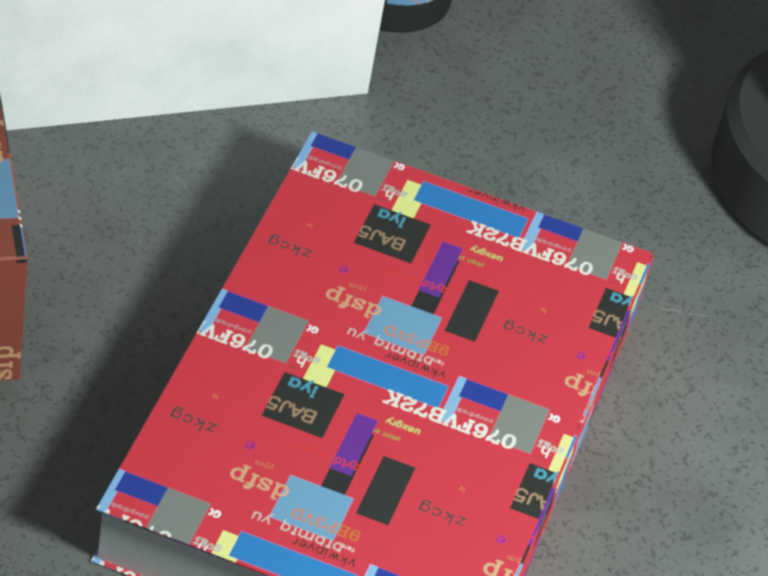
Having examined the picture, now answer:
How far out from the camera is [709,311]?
1.05m

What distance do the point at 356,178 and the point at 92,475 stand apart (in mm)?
154

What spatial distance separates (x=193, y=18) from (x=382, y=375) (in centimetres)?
16.7

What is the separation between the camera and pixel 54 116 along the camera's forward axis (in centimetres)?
106.9

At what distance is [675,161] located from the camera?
43.50 inches

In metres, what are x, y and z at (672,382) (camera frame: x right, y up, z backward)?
(0.104, -0.034, -1.027)

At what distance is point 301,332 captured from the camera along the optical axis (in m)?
0.98

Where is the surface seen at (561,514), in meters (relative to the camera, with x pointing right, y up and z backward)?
(0.061, -0.078, -0.979)

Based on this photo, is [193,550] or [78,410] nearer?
[193,550]

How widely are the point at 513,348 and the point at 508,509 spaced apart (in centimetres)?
7.1

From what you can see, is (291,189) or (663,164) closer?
(291,189)

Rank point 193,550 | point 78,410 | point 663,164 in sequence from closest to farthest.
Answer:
point 193,550
point 78,410
point 663,164

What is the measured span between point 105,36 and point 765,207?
254mm

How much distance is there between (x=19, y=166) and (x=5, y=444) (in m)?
0.13

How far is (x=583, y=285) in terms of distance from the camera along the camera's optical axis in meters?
1.01

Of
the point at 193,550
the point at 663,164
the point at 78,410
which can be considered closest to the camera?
the point at 193,550

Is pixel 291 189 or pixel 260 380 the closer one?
pixel 260 380

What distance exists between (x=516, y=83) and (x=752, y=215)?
0.370 feet

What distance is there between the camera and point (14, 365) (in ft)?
3.21

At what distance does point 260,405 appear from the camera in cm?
95.6

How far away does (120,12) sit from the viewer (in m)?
1.04

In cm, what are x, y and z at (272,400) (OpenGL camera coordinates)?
(-3.8, -3.8, -95.8)

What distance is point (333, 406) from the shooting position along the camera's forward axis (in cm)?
96.0
